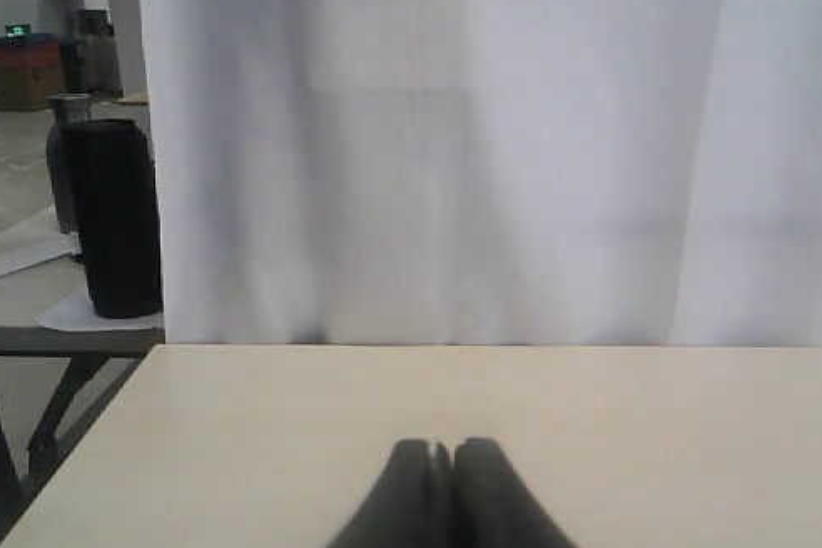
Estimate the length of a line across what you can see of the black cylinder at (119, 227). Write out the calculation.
Actual size ≈ 17.5 cm
Endpoints: (102, 120), (133, 316)
Size in pixels = √((133 - 102)² + (316 - 120)²) = 198 px
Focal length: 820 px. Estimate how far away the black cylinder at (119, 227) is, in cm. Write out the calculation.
Depth = focal length × actual size / size in pixels = 820 × 17.5 / 198 = 72.5 cm
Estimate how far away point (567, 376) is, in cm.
66.1
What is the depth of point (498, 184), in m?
0.646
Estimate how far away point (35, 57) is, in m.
4.253
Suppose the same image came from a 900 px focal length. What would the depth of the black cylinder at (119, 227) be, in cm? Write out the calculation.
Depth = focal length × actual size / size in pixels = 900 × 17.5 / 198 = 79.5 cm
